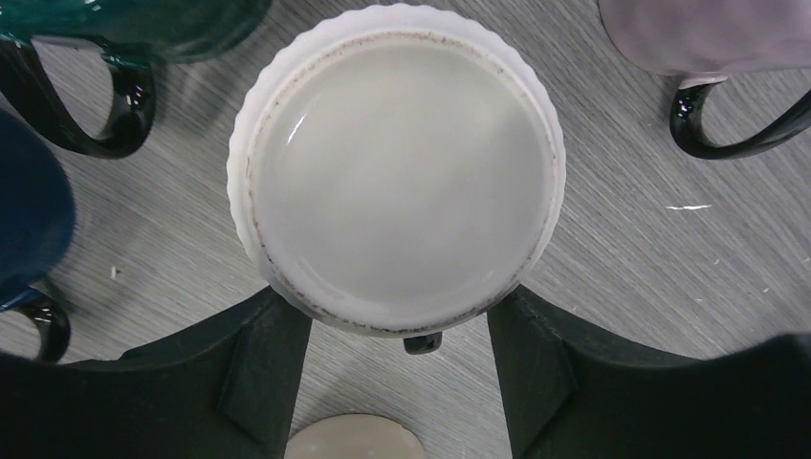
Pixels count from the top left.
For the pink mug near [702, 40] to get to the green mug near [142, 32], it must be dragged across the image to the left.
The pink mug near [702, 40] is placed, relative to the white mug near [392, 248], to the right in this shot.
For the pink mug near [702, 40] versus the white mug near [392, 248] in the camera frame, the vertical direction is up.
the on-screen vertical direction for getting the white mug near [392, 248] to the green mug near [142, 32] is up
